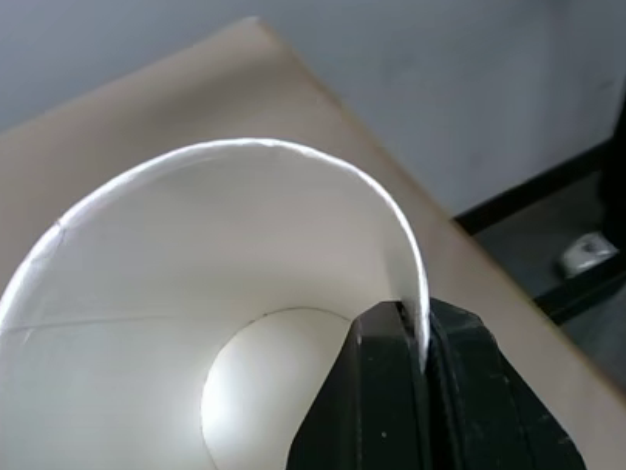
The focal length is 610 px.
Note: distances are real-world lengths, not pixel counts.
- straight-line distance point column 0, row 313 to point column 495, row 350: 71 mm
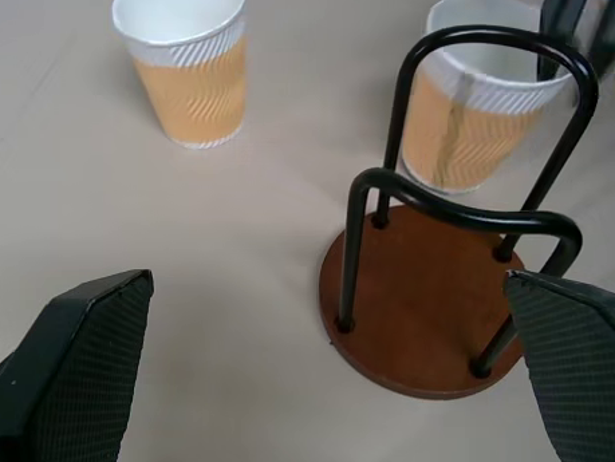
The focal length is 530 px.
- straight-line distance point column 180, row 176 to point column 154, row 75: 64 mm
